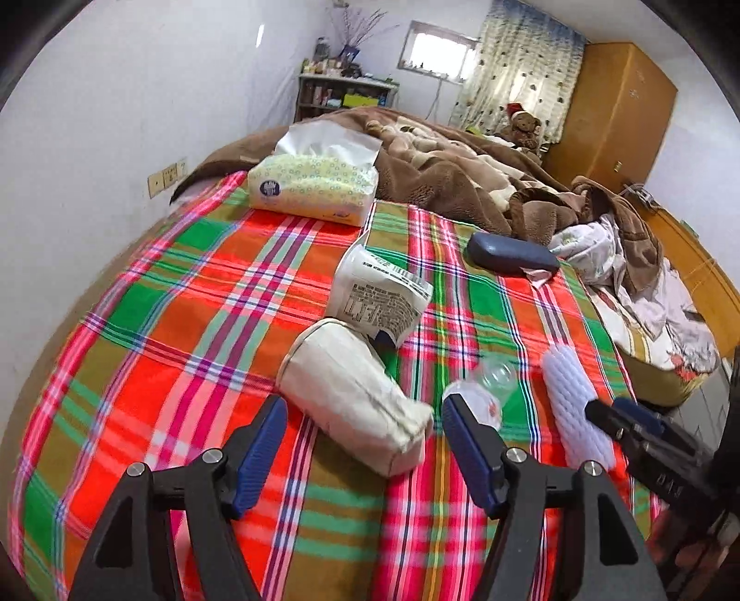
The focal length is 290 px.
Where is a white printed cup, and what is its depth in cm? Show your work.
Location: (379, 296)
Edge pixels: (335, 272), (422, 315)
Span in pixels = sqrt((422 - 335)^2 + (315 - 272)^2) = 97 px
Physical span ≈ 5.7 cm
Distance = focal length * physical span / span in pixels = 290 * 5.7 / 97 = 17.0 cm
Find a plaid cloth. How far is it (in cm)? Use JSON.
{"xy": [194, 324], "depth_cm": 17.5}
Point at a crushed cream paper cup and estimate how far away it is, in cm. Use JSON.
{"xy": [352, 398], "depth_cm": 13.3}
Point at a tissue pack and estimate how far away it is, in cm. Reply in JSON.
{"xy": [315, 185], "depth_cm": 26.6}
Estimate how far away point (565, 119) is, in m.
1.470
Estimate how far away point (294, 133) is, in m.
0.281
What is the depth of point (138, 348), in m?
0.150
